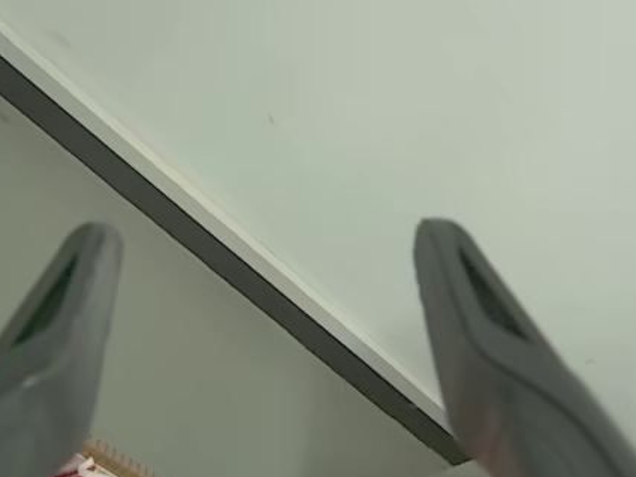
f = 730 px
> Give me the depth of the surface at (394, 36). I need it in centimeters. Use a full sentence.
Measured from the camera, the surface at (394, 36) is 66.0 cm away.
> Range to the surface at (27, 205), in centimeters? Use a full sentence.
The surface at (27, 205) is at a depth of 69.5 cm.
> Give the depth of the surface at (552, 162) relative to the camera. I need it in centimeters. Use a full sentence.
The distance from the camera to the surface at (552, 162) is 73.4 cm.
